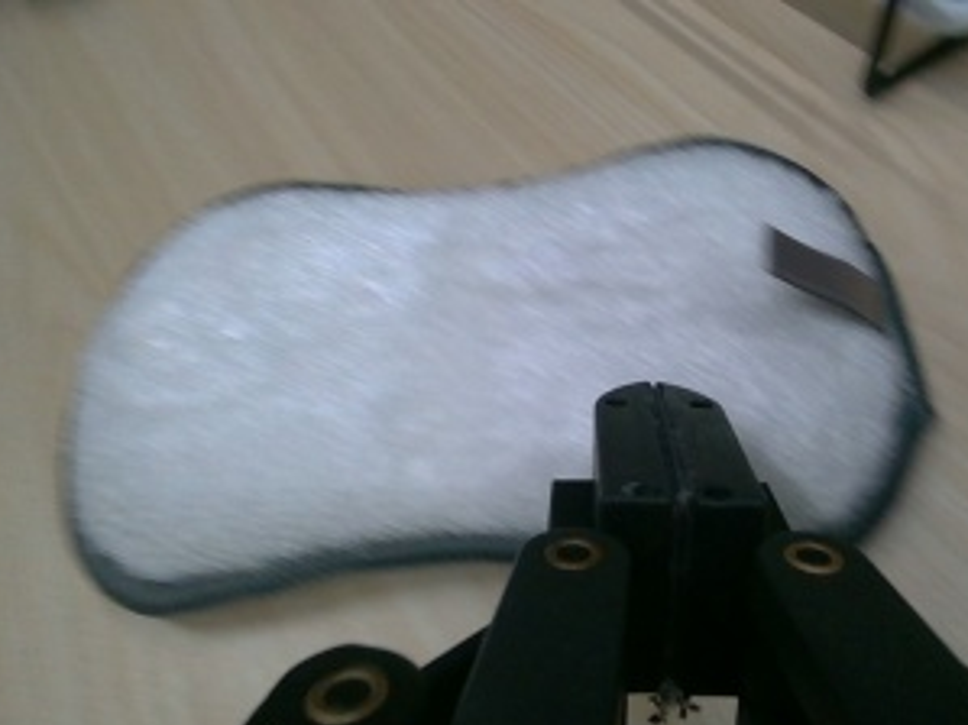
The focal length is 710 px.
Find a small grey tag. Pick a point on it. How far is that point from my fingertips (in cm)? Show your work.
Where the fingertips would meet: at (637, 429), depth ≈ 11.2 cm
Small grey tag: at (804, 267), depth ≈ 14.9 cm
Forward = object depth - fingertip depth = 14.9 - 11.2 = 3.7 cm
Right of the fingertips ≈ 3.8 cm
Down from the fingertips ≈ -3.2 cm
Straight-line distance = √(forward² + right² + down²) = √(3.7² + 3.8² + (-3.2)²) = 6.2 cm
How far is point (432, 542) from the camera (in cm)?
13.4
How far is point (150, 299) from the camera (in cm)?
17.1
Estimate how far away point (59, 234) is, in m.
0.19
